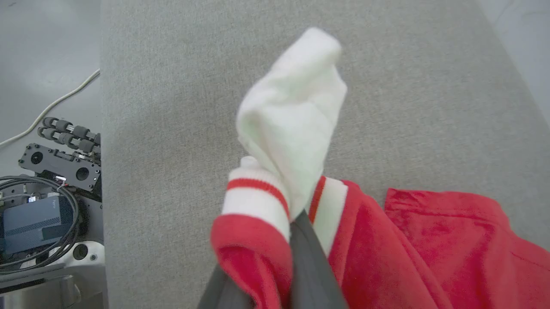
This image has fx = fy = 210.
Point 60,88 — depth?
45.0 centimeters from the camera.
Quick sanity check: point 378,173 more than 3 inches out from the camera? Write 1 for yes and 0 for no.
1
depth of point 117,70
21.6 centimeters from the camera.
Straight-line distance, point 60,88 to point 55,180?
roughly 25.5 centimeters
